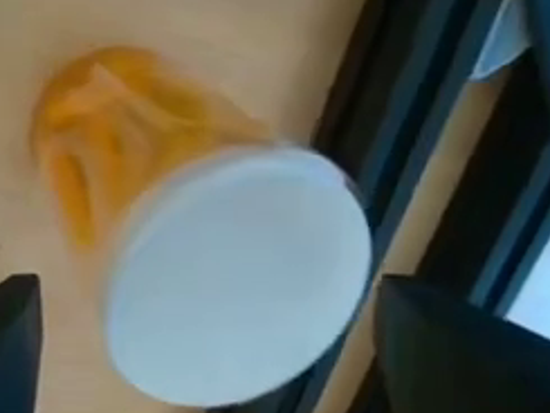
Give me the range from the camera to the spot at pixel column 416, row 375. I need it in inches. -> about 3.9 inches
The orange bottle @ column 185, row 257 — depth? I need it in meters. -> about 0.101 meters
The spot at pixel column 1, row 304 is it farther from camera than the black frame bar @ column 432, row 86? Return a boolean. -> false
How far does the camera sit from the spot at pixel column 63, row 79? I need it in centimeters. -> about 14.4 centimeters
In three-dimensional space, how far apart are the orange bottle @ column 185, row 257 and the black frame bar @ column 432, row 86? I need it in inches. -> about 3.7 inches
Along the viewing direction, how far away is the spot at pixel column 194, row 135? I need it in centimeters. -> about 11.0 centimeters
